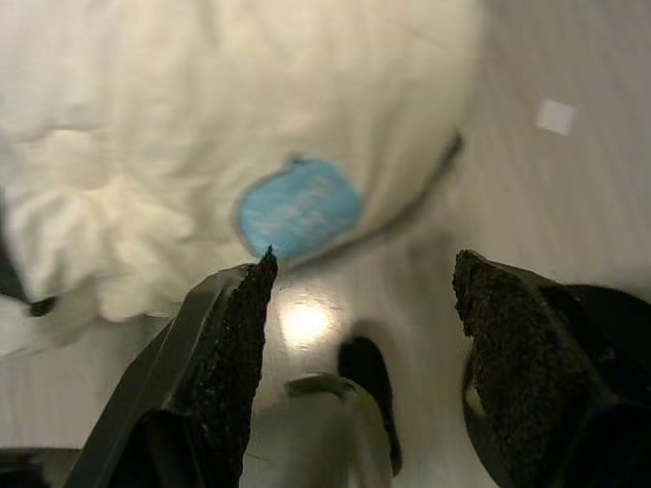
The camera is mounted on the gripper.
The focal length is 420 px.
Operator: Estimate how far the spot at x=383, y=97 lies from the spot at x=562, y=403 in the physical scene. In inches, please.
Robot: 7.9 inches.
Operator: Estimate how far the spot at x=109, y=196 lies from the spot at x=20, y=96 in the physical scene. In inches, please.
Robot: 2.6 inches.
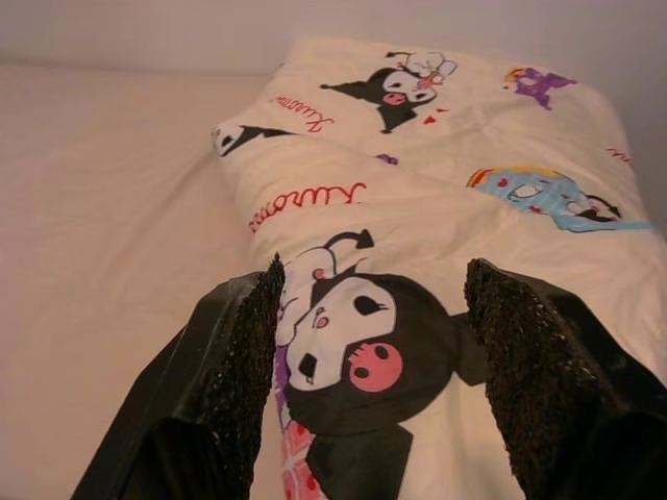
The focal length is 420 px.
Operator: Estimate how far the spot at x=521, y=460 lies from the spot at x=334, y=75 in the physical scene. In inches, please.
Robot: 33.9 inches.
Operator: Estimate how far the spot at x=343, y=373 lies from the spot at x=343, y=396 in the physical scene. In inches, please.
Robot: 0.6 inches.
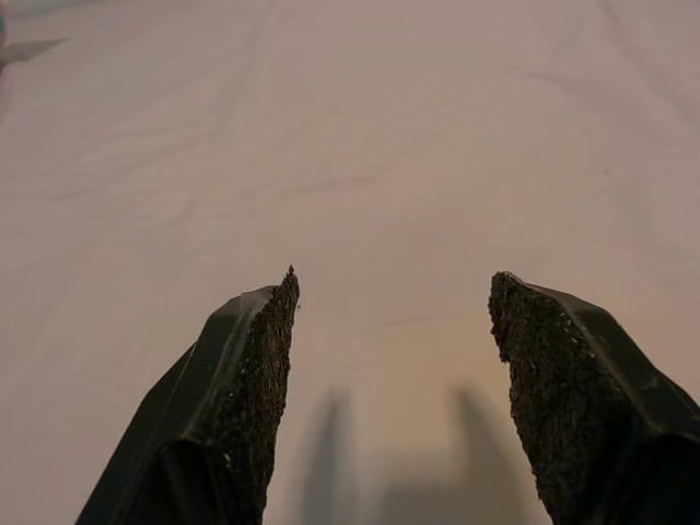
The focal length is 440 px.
Operator: Estimate how far the spot at x=302, y=47 lies from the spot at x=413, y=124 in the physical scene. In inches, please.
Robot: 8.0 inches.
Operator: Estimate how far the spot at x=640, y=116 lies from the spot at x=319, y=213 in the physical scene. In inches, please.
Robot: 7.9 inches.
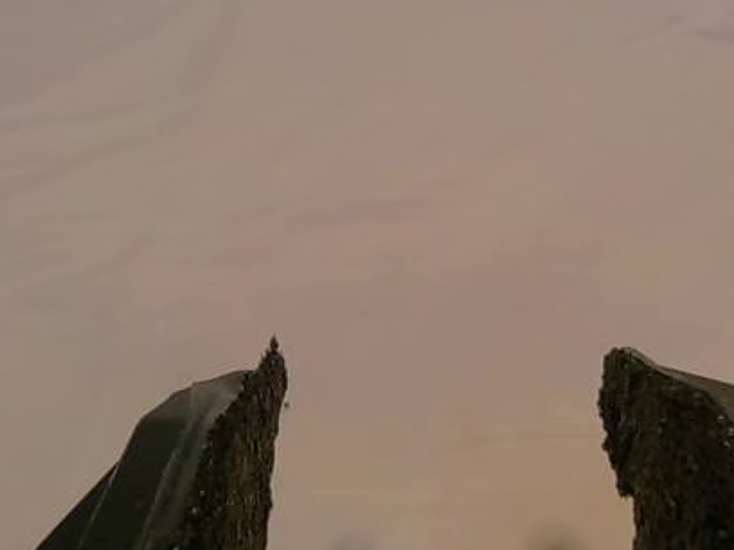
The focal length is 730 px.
Operator: Estimate how far the spot at x=448, y=15 lies from the spot at x=599, y=24 in the physical scene. In inches, please.
Robot: 3.1 inches.
Operator: Estimate how far the spot at x=213, y=434 lies from the spot at x=328, y=115 in the physical scene. In inches, please.
Robot: 11.3 inches.
